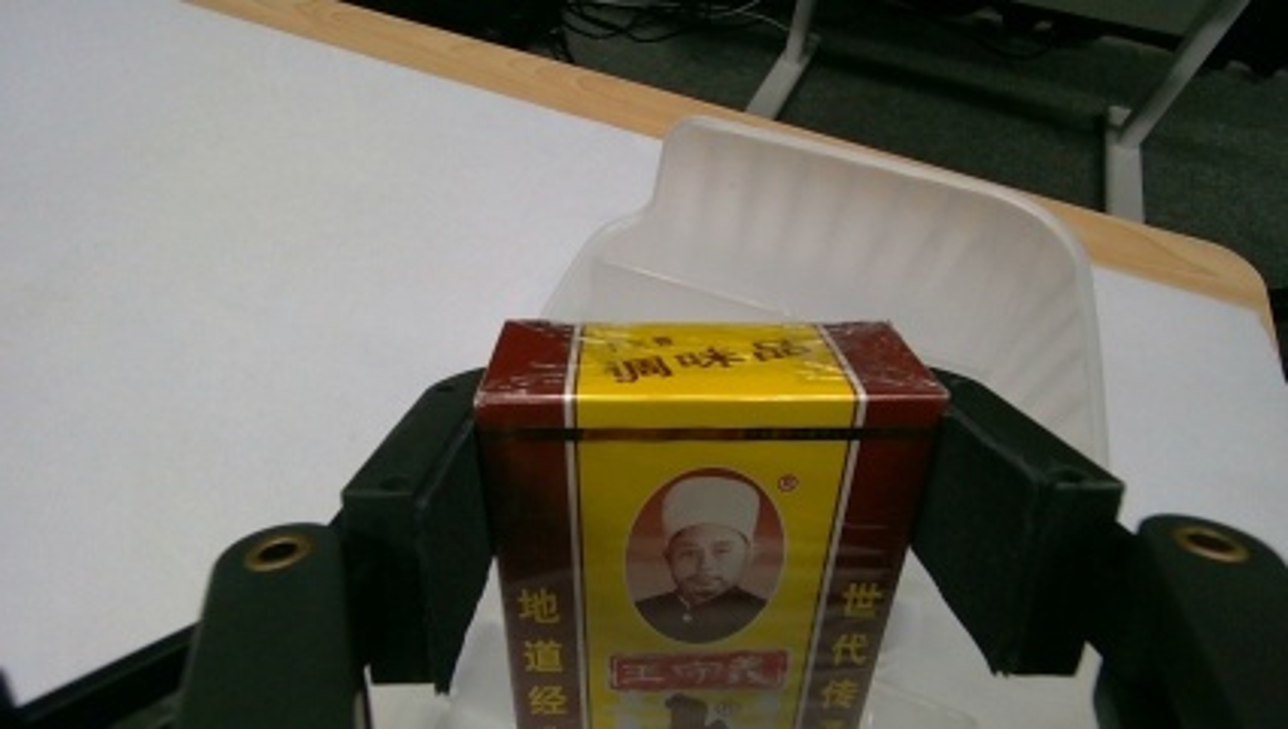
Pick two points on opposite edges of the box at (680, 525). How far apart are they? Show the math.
Real size ≈ 5.5 cm
Endpoints: (493, 525), (909, 525)
Apparent size = 909 - 493 = 416 px
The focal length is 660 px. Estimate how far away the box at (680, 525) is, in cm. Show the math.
Depth = focal length × real size / apparent size = 660 × 5.5 / 416 = 8.7 cm
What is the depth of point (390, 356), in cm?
26.0
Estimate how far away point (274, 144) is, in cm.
33.0
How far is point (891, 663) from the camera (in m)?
0.206
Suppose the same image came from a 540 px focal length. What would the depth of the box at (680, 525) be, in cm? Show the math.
Depth = focal length × real size / apparent size = 540 × 5.5 / 416 = 7.1 cm
